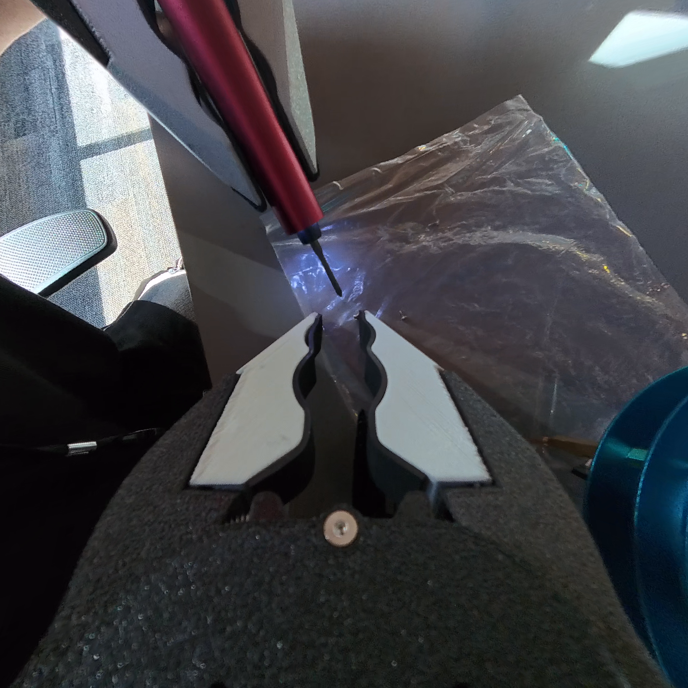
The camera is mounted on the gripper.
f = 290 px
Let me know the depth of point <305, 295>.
About 6.4 inches
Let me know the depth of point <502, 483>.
About 2.5 inches
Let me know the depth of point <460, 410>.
About 3.1 inches
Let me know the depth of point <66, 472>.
About 6.7 inches
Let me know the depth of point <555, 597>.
About 1.7 inches
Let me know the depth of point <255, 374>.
About 3.7 inches
